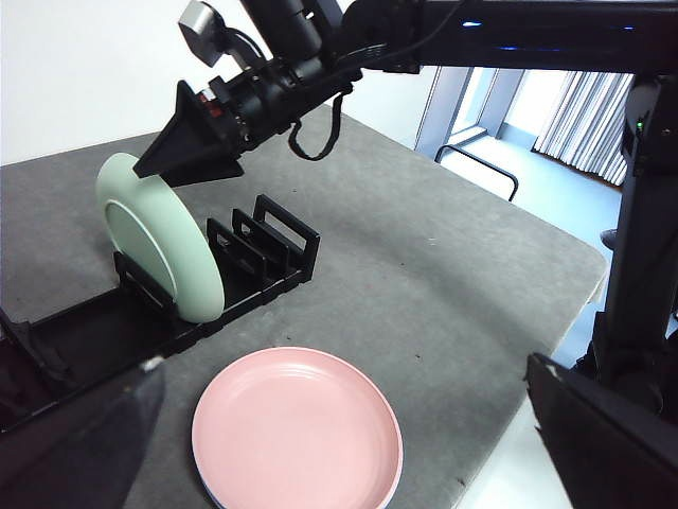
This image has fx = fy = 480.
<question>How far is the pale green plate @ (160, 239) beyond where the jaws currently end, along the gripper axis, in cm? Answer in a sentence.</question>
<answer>Counting only the direction the gripper points, the pale green plate @ (160, 239) is ahead of the jaw tips by 31.1 cm.</answer>
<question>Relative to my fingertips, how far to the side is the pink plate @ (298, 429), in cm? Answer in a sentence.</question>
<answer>Measured left/right from the fingertips, the pink plate @ (298, 429) sits 5.1 cm to the left.</answer>
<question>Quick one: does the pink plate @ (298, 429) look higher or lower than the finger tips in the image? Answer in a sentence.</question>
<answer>The pink plate @ (298, 429) is lower in the image.</answer>
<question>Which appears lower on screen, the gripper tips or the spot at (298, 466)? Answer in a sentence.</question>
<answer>In the image, the spot at (298, 466) appears lower than the gripper tips.</answer>
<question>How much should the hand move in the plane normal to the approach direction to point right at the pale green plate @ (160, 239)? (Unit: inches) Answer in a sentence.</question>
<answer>Aligning the claw with the pale green plate @ (160, 239) in the end effector's frame takes 6.7 in to the left and 2.7 in down.</answer>
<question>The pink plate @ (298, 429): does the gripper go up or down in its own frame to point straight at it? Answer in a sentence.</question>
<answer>In the tool frame, the vertical direction toward the pink plate @ (298, 429) is down.</answer>
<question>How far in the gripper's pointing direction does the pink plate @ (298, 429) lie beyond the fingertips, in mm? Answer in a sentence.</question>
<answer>The axial distance from the jaws to the pink plate @ (298, 429) is 295 mm.</answer>
